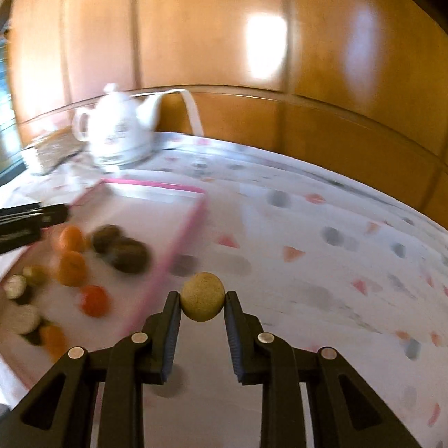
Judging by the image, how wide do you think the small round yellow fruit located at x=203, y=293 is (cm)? About 2.4 centimeters.
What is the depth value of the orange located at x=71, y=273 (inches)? About 7.2 inches.
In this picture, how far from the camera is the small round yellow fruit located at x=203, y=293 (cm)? About 11.1 centimeters.
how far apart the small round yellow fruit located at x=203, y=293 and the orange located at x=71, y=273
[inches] About 5.9 inches.
